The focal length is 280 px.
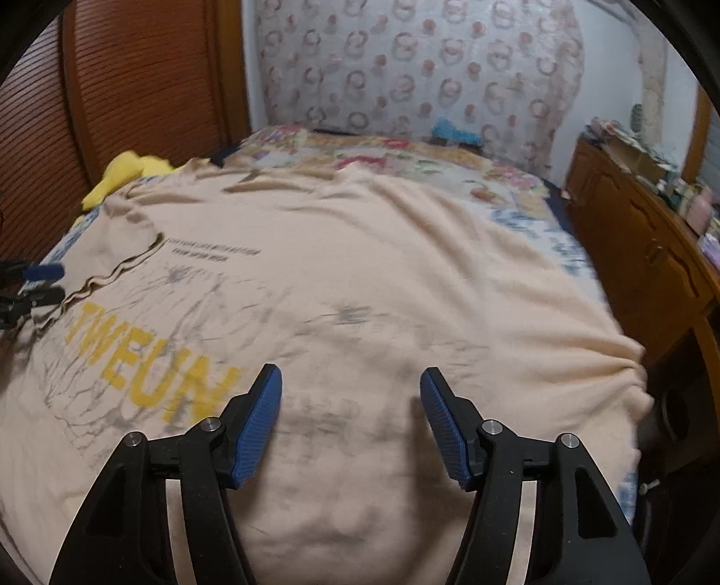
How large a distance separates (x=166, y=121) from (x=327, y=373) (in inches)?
46.52

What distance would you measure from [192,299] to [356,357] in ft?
0.384

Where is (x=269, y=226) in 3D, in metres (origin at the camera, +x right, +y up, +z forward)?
(-0.075, 0.055, 0.222)

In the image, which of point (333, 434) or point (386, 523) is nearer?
point (386, 523)

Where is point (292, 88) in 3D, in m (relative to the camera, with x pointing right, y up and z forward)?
(-0.485, 1.517, 1.657)

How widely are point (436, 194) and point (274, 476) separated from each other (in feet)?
0.789

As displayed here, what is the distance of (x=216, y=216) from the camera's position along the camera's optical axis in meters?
0.236

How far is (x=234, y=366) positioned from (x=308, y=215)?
0.145 m

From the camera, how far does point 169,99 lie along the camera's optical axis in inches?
28.07

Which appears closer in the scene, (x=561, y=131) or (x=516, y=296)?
(x=516, y=296)

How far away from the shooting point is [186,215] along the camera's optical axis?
240 millimetres

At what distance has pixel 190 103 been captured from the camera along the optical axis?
82.0 centimetres

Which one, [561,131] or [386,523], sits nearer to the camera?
[386,523]

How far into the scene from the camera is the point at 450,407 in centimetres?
8.3

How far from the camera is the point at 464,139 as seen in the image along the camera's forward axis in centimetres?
151.4

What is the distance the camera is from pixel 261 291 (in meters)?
0.173

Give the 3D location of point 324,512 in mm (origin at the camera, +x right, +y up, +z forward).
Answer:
(-13, -90, 89)

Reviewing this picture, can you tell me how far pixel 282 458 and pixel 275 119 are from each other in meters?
2.363

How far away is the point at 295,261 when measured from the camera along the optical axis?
0.192m

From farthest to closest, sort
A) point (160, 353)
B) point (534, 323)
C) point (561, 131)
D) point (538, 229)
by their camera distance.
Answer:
point (561, 131)
point (538, 229)
point (534, 323)
point (160, 353)

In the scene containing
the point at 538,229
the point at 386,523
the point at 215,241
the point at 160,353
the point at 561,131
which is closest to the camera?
the point at 386,523

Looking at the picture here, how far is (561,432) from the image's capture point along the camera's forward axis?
110 millimetres

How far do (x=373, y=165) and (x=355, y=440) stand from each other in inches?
41.27
